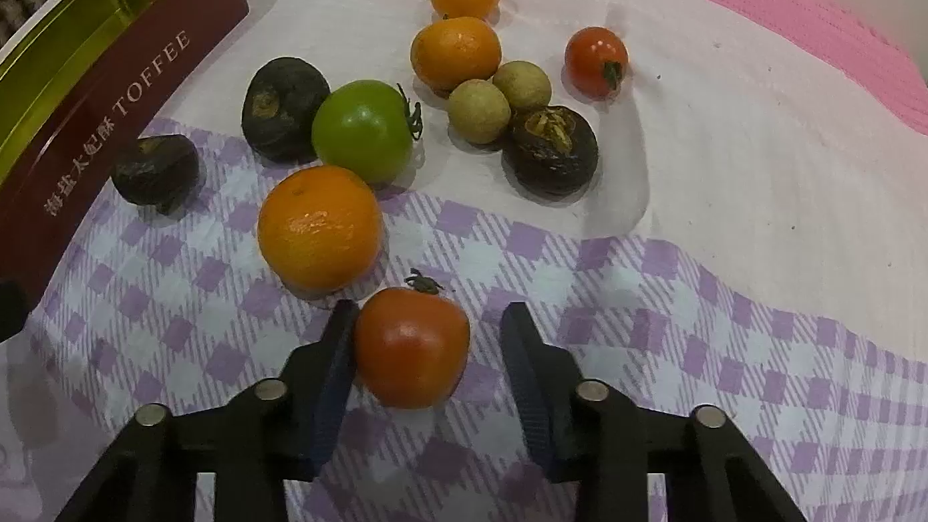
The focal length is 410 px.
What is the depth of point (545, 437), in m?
0.07
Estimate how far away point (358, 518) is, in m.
0.10
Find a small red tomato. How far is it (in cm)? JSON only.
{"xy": [596, 55], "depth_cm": 15.9}
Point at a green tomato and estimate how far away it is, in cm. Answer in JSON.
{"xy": [366, 127], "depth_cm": 13.4}
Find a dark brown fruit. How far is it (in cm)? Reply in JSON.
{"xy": [154, 170], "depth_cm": 13.5}
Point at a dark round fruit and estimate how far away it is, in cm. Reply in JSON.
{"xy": [288, 89], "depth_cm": 14.9}
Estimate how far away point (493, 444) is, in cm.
10.7
